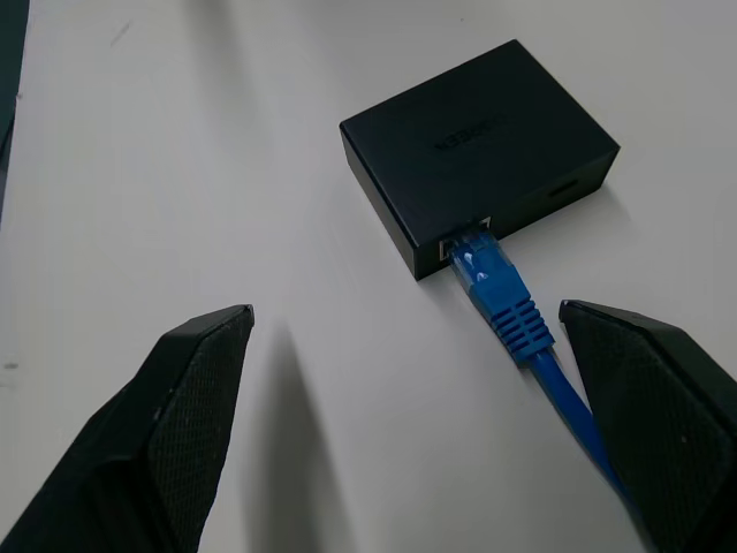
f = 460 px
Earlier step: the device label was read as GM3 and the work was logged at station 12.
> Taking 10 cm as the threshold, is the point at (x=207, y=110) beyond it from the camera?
Yes.
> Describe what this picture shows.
Two dark gripper fingers are over a white surface where a small black box sits with a blue network cable at one of its ports.
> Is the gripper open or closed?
The gripper is open, with a wide gap between its two fingers.
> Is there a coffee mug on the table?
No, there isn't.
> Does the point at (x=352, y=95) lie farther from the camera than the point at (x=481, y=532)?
Yes.
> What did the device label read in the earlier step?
It read GM3.
